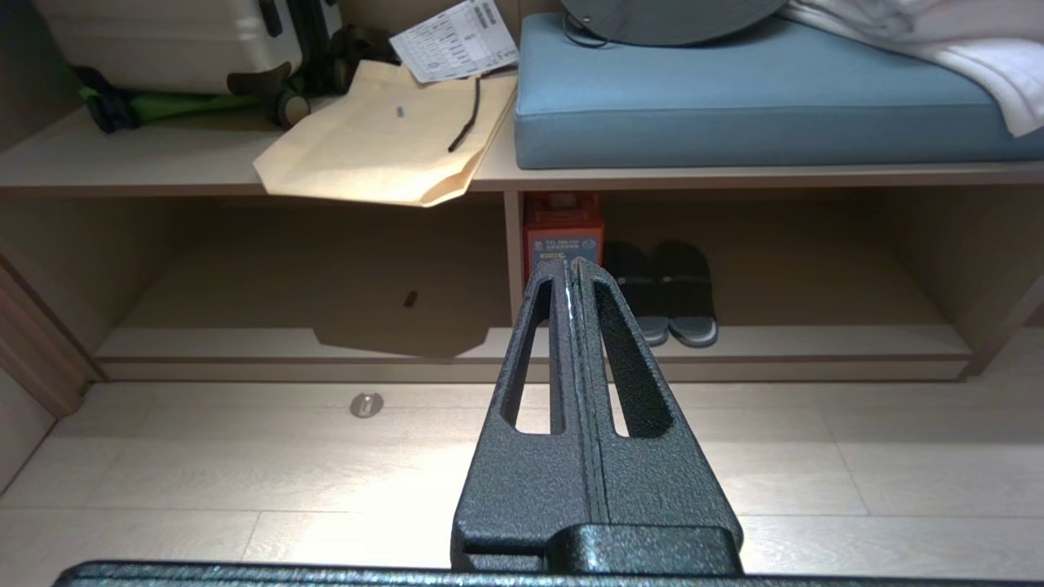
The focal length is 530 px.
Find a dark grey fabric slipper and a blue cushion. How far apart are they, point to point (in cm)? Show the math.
Dark grey fabric slipper: at (683, 267), depth ≈ 105.6 cm
Blue cushion: at (785, 96), depth ≈ 67.3 cm
Difference across the image ≈ 19.7 cm
Depth difference = 105.6 - 67.3 = 38.3 cm
Straight-line distance = sqrt(difference across the image^2 + depth difference^2) = sqrt(19.7^2 + 38.3^2) = 43.1 cm
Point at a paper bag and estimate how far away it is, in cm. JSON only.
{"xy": [364, 153], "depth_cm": 74.2}
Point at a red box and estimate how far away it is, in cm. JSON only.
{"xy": [564, 231], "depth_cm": 89.8}
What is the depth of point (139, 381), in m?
1.008
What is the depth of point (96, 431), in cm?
93.4
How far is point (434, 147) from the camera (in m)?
0.751
